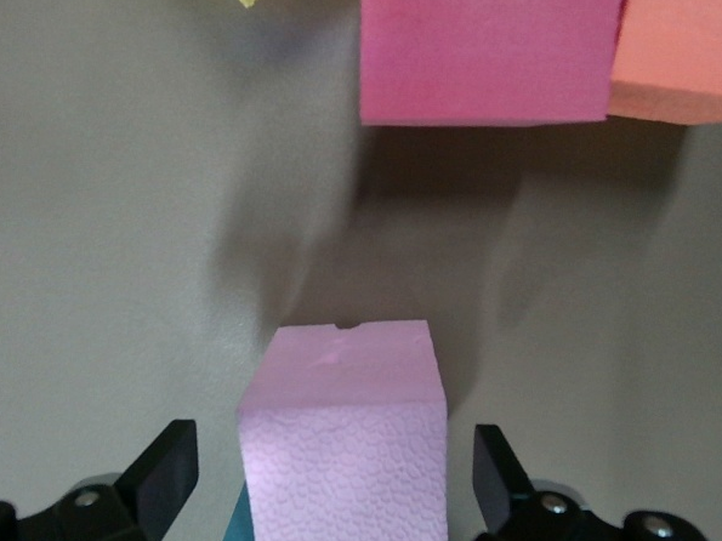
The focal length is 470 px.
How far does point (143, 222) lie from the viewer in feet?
0.596

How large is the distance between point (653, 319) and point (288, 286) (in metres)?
0.148

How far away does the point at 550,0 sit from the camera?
10.4cm

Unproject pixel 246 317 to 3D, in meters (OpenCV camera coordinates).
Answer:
(-0.046, 0.019, 0.191)

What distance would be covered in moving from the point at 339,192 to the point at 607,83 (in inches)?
3.77

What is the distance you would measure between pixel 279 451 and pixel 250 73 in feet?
0.417

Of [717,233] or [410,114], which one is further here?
[717,233]

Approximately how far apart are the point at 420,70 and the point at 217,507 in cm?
20.7

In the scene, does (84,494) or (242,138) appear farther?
(242,138)

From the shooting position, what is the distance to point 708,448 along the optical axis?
0.665 feet

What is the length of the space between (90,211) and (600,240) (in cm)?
19.7

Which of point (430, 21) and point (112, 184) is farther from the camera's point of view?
point (112, 184)

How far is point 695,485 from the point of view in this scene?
208mm

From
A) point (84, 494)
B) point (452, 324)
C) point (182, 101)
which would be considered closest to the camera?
point (84, 494)

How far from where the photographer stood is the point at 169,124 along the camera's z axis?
0.563 ft

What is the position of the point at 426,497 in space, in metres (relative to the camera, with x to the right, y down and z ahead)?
(0.019, 0.067, 0.137)

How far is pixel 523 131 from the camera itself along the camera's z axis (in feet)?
0.555

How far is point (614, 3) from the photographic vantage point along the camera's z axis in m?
0.105

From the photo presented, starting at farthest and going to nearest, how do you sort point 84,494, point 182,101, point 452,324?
point 452,324
point 182,101
point 84,494

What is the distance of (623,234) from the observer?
17.9cm

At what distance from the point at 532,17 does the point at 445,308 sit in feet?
0.362

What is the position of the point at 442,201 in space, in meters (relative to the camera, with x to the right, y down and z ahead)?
(0.031, -0.026, 0.177)

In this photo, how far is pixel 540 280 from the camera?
18.4 centimetres
